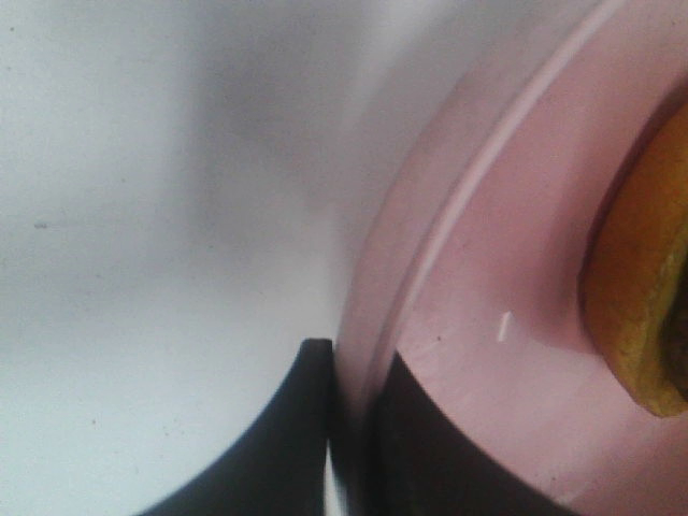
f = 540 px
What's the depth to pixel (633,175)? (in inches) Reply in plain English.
Its depth is about 5.5 in.

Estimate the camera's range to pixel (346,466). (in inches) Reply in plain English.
Pixel (346,466) sits about 3.5 in away.

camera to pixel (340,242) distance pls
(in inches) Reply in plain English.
Depth: 6.6 in.

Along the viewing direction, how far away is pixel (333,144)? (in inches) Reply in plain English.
About 6.2 in.

